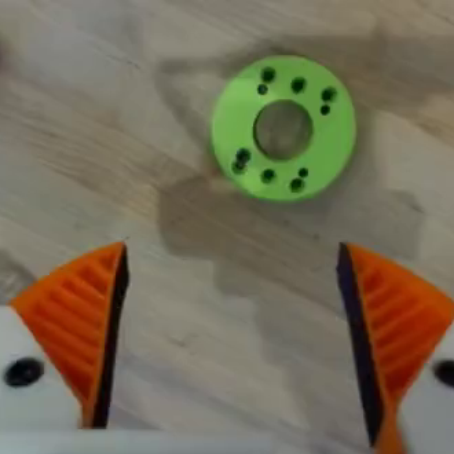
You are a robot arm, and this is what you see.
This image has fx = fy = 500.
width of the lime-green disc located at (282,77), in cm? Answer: Looks like 9 cm.
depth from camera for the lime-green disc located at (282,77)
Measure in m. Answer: The depth is 0.30 m.
